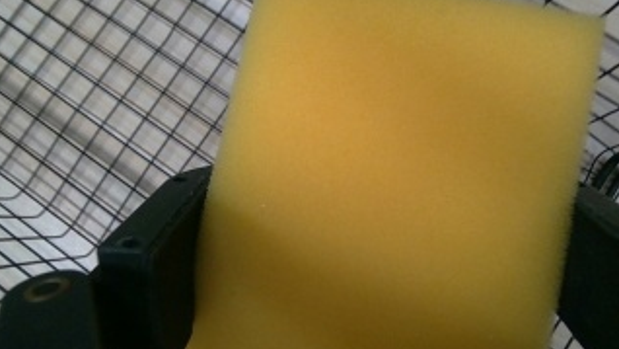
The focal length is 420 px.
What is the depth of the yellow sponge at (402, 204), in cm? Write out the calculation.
Real span ≈ 6.7 cm
Edge pixels: (215, 172), (566, 233)
Span in the image = √((566 − 215)² + (233 − 172)²) = 356 px
Depth = focal length × real span ÷ span in the image = 420 × 6.7 ÷ 356 = 7.9 cm
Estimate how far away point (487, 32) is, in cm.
7.8
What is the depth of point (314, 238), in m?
0.079
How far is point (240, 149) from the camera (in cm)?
8.1
